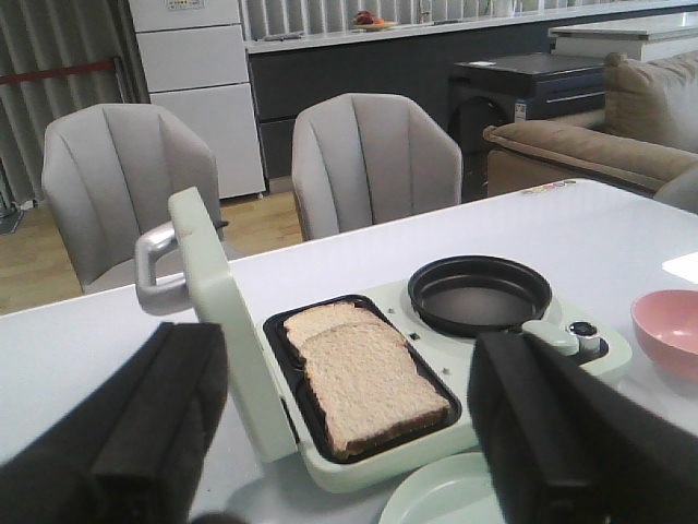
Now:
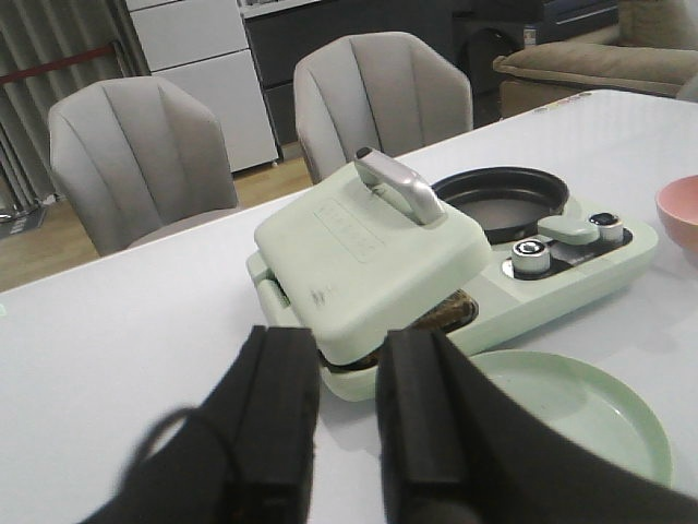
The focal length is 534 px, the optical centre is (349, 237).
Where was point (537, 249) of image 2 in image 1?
hidden
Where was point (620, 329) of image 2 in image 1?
hidden
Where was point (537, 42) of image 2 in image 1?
[526, 117]
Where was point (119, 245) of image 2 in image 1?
[98, 267]
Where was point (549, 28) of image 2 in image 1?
[539, 105]
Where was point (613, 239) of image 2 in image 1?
[591, 349]
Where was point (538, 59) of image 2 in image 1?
[526, 134]
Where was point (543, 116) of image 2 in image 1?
[528, 199]
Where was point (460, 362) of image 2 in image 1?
on the gripper
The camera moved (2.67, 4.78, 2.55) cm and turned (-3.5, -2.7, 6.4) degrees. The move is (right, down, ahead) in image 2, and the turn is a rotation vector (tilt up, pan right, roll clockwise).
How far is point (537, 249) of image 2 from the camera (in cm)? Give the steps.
In image 1: hidden, so can't triangulate
Depth by eye ≈ 48.6 cm
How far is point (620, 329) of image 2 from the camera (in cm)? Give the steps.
In image 1: hidden, so can't triangulate
Depth by eye ≈ 49.1 cm
